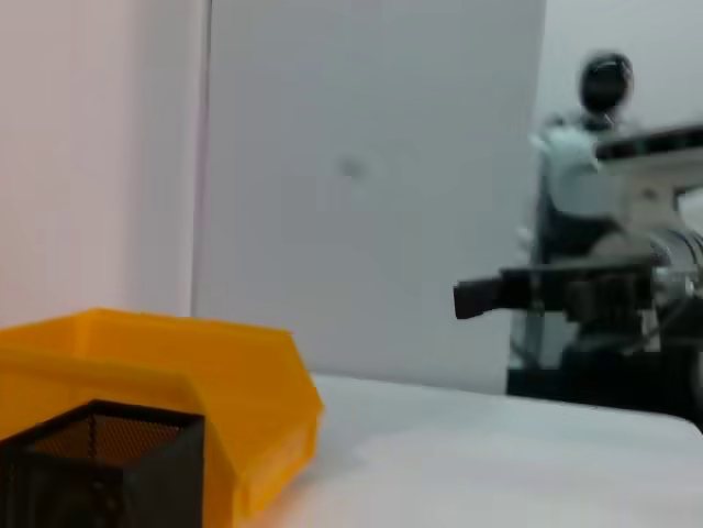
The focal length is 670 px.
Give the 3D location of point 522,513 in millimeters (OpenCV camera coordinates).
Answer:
(130, 179, 491)

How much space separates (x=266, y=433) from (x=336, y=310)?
0.306m

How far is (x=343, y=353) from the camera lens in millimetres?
811

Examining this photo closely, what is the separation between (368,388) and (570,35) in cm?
202.5

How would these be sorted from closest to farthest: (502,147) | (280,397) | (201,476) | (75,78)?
1. (201,476)
2. (280,397)
3. (75,78)
4. (502,147)

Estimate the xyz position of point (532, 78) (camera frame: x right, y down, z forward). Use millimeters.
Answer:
(206, -206, 737)

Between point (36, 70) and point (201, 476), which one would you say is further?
point (36, 70)

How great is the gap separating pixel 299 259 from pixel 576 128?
1614mm

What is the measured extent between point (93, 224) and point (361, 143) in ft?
1.006

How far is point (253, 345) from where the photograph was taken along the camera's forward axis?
51.6cm

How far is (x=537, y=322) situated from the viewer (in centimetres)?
232.5

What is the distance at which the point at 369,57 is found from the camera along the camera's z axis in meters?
0.762

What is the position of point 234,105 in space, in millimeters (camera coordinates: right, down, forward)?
(-131, -193, 802)

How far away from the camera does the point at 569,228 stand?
7.348 feet

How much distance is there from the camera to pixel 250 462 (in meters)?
0.408

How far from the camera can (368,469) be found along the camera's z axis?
21.77 inches

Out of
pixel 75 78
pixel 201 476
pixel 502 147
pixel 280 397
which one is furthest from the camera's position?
pixel 502 147

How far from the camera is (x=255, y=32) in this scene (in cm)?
78.7

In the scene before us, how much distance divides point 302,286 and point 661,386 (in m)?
0.891

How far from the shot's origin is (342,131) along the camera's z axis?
778 millimetres

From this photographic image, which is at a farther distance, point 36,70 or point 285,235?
point 285,235

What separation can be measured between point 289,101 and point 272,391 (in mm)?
398
